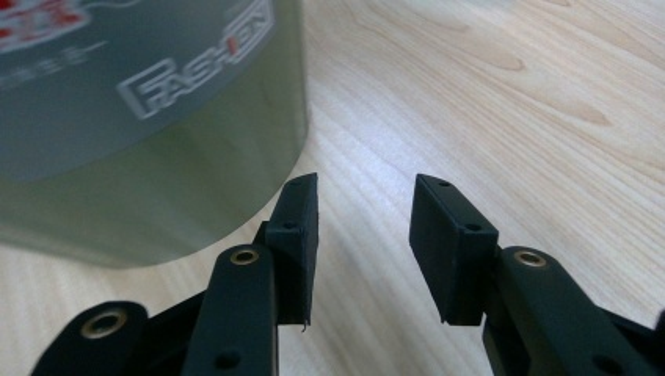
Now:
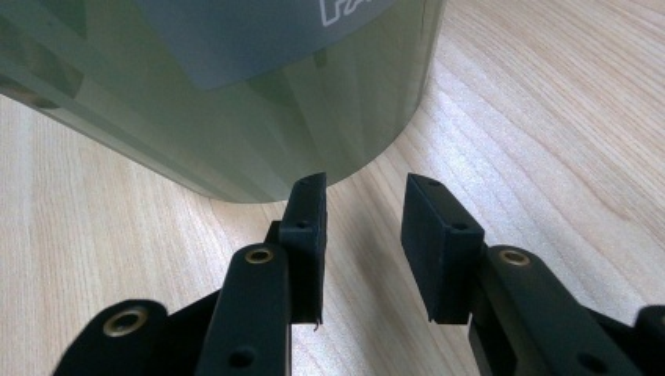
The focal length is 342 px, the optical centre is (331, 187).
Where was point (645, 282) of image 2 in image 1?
hidden
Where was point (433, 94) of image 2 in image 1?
[312, 134]
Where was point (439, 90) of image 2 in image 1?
[316, 129]
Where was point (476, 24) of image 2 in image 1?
[346, 70]
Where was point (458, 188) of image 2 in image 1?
[334, 218]
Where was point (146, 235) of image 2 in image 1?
[21, 302]
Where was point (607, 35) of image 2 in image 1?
[448, 77]
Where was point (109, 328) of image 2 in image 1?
on the gripper
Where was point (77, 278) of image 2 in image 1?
out of view
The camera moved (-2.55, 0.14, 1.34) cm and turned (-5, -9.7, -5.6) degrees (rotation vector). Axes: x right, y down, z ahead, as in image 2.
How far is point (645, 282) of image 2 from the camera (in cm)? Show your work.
In image 1: hidden, so can't triangulate
Depth by eye: about 11.4 cm
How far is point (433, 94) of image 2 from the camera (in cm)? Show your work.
In image 1: (312, 134)
Lens distortion: small
With the camera's turn undone = (312, 134) rotated by (5, 9.7, 5.6) degrees = (377, 104)
Parallax in x = 377 - 433 = -56 px
Pixels from centre = 377 - 331 = 46 px
Depth = (focal length * move right - pixels from centre * move ahead) / parallax = (342 * (-2.55) - 46 * 1.34) / (-56) = (-872.1 - 61.64) / (-56) = -933.74 / (-56) = 16.7 cm
